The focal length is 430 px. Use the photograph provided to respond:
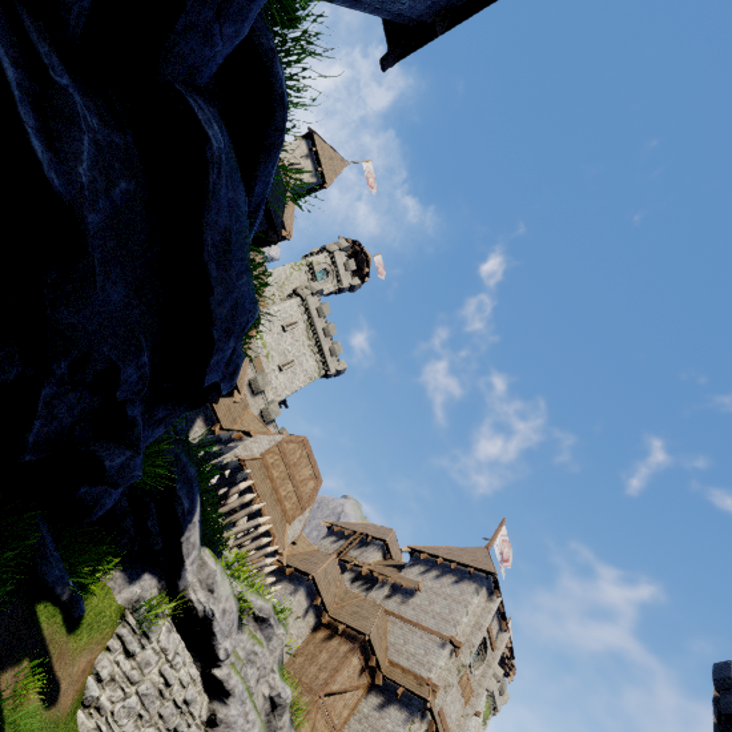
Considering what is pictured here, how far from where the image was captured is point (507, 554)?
36.6m

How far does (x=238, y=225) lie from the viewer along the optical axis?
3.94 meters

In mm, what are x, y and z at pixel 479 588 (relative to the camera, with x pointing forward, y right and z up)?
(27076, 7394, -14584)

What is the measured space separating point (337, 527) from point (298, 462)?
1575 cm

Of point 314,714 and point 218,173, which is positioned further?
point 314,714

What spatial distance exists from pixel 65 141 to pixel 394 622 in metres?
29.7

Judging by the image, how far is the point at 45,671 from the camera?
258 inches

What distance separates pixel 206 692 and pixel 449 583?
2136 centimetres

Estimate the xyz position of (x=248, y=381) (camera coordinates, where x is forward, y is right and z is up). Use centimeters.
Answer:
(3778, -1054, -150)

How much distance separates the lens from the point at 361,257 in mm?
65587

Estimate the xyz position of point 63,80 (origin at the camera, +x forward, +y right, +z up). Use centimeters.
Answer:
(279, -194, 181)

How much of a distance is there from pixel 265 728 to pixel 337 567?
16.6m

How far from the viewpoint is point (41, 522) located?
633cm

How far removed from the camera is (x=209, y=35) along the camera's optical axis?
3.04 meters

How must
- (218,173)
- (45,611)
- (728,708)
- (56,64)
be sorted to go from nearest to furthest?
1. (56,64)
2. (218,173)
3. (45,611)
4. (728,708)

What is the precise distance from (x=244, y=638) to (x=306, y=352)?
4054 centimetres

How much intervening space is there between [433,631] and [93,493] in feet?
82.2

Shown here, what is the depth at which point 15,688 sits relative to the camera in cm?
576

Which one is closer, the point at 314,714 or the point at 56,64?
the point at 56,64

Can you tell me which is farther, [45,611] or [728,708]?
[728,708]

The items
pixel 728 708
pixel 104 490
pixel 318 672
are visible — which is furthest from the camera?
pixel 728 708

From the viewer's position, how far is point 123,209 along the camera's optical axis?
320 centimetres

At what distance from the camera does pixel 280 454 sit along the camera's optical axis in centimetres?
2224
